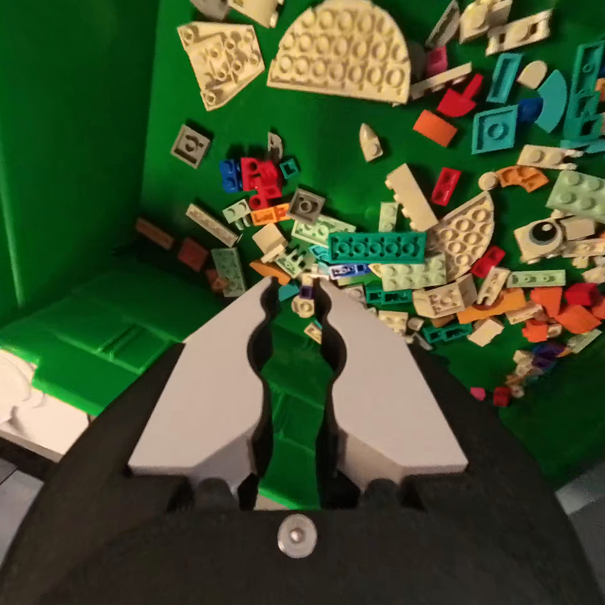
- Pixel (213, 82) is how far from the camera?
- Pixel (213, 82) sits about 157 millimeters away.
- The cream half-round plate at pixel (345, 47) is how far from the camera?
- The cream half-round plate at pixel (345, 47) sits about 136 millimeters away.
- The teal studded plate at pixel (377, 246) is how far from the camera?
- The teal studded plate at pixel (377, 246) sits about 171 millimeters away.
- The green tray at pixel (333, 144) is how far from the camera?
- The green tray at pixel (333, 144) sits about 161 millimeters away.
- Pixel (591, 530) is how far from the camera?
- Pixel (591, 530) sits about 1284 millimeters away.
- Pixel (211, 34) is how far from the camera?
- Pixel (211, 34) sits about 149 millimeters away.
